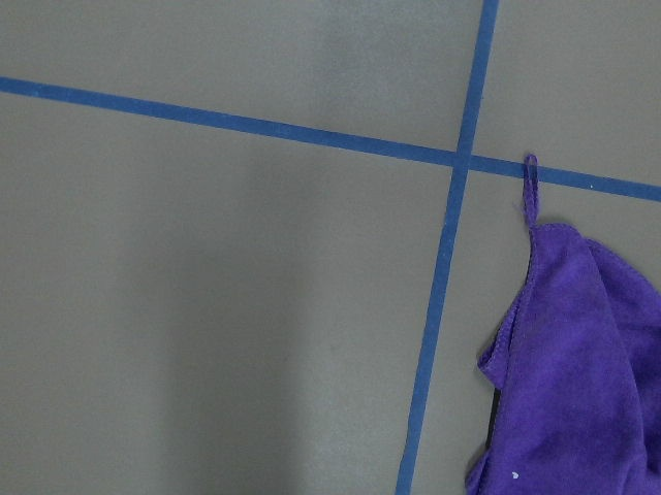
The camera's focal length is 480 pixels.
est. distance the spot at pixel (67,188) to the spot at pixel (195,192) (inches): 3.3
the spot at pixel (67,188) z distance from camera (inches): 12.4
distance from camera to the spot at pixel (195,192) (inches): 12.4
the spot at pixel (412,297) → the spot at pixel (400,464) length (inches): 4.5
measured depth of the spot at pixel (226,288) (inches): 12.5
